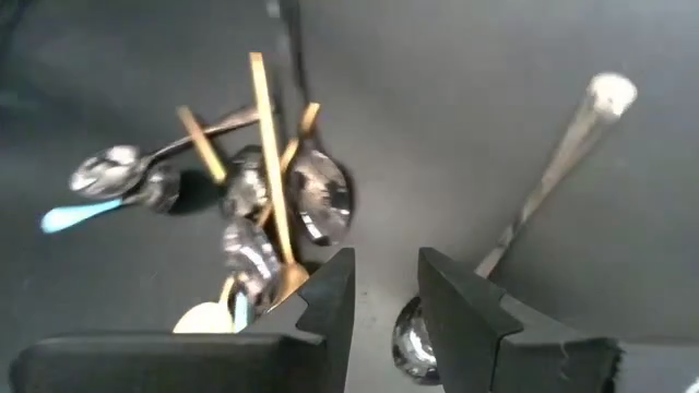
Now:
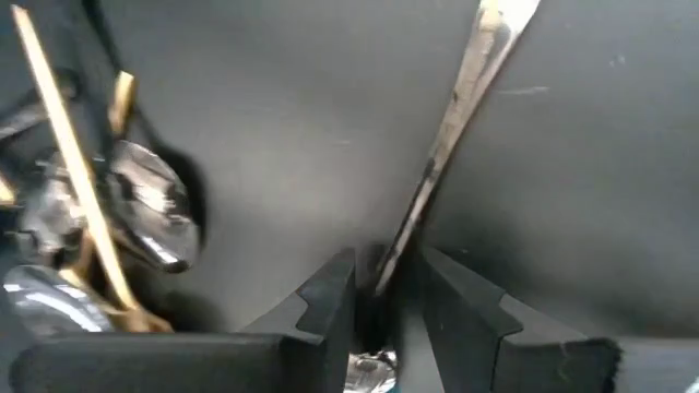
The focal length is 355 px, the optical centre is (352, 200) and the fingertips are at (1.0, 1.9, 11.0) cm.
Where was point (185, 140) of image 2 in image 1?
[346, 155]
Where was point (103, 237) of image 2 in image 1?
[279, 211]
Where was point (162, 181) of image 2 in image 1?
[326, 179]
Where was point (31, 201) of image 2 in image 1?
[233, 182]
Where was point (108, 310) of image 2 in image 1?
[279, 261]
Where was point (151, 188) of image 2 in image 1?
[318, 183]
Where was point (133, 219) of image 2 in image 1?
[301, 203]
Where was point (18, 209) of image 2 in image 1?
[226, 185]
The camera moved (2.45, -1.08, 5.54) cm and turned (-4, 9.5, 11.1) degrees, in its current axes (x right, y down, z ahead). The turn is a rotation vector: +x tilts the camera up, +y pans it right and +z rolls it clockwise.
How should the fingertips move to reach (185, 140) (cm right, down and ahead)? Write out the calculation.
Same point in image 1: (346, 155)
Lens distortion: small
Without the rotation = (346, 155) rotated by (4, -9.5, -11.1) degrees = (275, 136)
Parallax in x = 275 - 185 = 90 px
Pixels from centre = 275 - 352 = -77 px
Depth = (focal length × move right - pixels from centre × move ahead) / parallax = (355 × 2.45 - (-77) × 5.54) / 90 = (869.75 - (-426.58)) / 90 = 1296.33 / 90 = 14.4 cm
Right of the camera = (x - centre x) × depth / focal length = (185 - 352) × 14.4 / 355 = -6.8 cm
Down from the camera = (y - centre y) × depth / focal length = (140 - 200) × 14.4 / 355 = -2.4 cm
Offset = (right, down, depth) - fingertips = (-6.8, -2.4, 14.4) - (1.0, 1.9, 11.0) = (-7.8, -4.3, 3.4) cm
Would closing now pinch that exact spot? no
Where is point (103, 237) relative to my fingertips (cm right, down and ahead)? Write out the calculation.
Same point in image 1: (279, 211)
Lens distortion: small
Without the rotation = (279, 211) rotated by (4, -9.5, -11.1) degrees = (217, 207)
Parallax in x = 217 - 103 = 114 px
Pixels from centre = 217 - 352 = -135 px
Depth = (focal length × move right - pixels from centre × move ahead) / parallax = (355 × 2.45 - (-135) × 5.54) / 114 = (869.75 - (-747.9)) / 114 = 1617.65 / 114 = 14.2 cm
Right of the camera = (x - centre x) × depth / focal length = (103 - 352) × 14.2 / 355 = -10.0 cm
Down from the camera = (y - centre y) × depth / focal length = (237 - 200) × 14.2 / 355 = 1.5 cm
Offset = (right, down, depth) - fingertips = (-10.0, 1.5, 14.2) - (1.0, 1.9, 11.0) = (-11.0, -0.4, 3.2) cm
Would closing now pinch that exact spot? no
